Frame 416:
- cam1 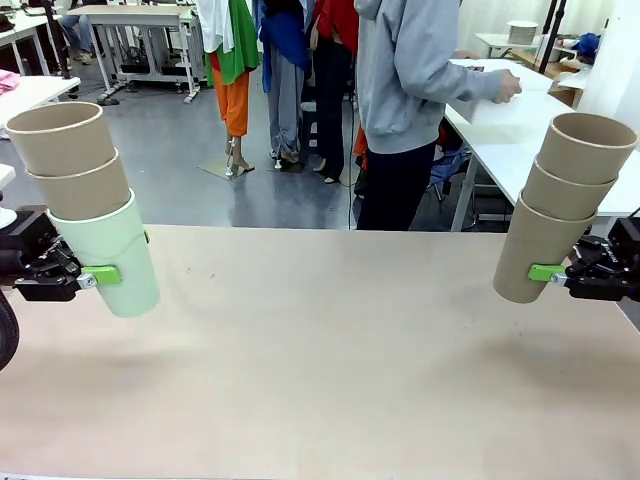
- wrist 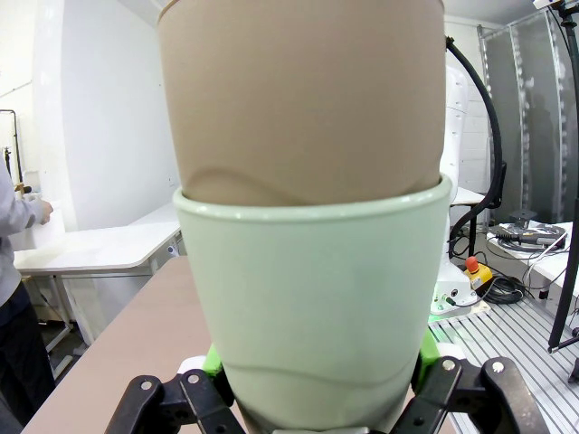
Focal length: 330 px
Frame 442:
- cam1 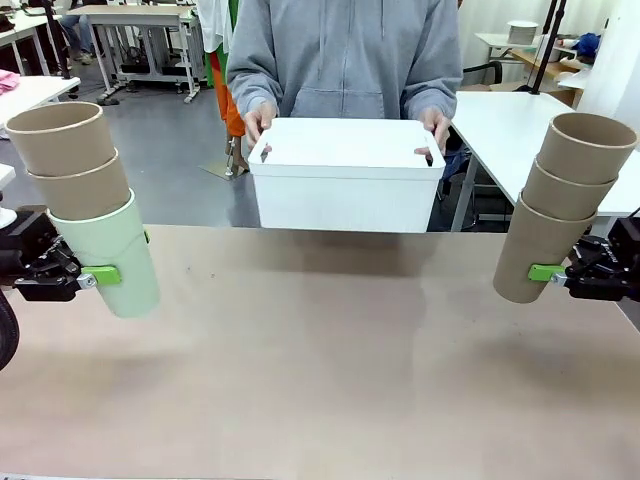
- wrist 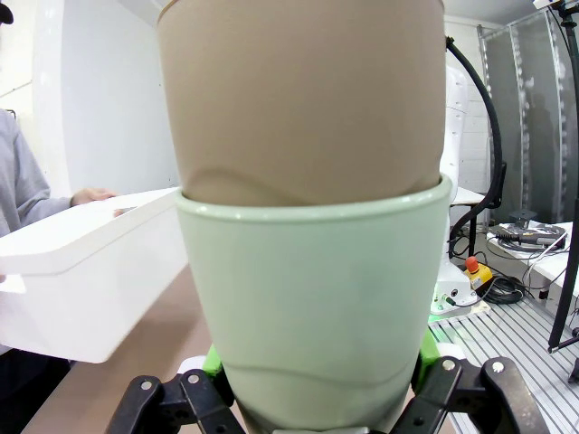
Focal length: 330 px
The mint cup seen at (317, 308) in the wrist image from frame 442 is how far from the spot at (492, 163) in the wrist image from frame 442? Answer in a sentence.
The distance from the spot at (492, 163) in the wrist image from frame 442 to the mint cup seen at (317, 308) in the wrist image from frame 442 is 441.0 centimetres.
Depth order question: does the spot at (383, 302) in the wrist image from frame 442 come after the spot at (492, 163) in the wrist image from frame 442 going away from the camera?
No
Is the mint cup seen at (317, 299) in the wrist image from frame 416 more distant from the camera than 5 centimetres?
Yes
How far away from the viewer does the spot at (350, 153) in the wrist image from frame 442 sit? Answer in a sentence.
The spot at (350, 153) in the wrist image from frame 442 sits 6.3 centimetres from the camera.
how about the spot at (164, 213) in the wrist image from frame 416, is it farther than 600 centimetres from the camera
No
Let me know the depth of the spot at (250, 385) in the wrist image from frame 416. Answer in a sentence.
The spot at (250, 385) in the wrist image from frame 416 has a depth from the camera of 8.8 centimetres.
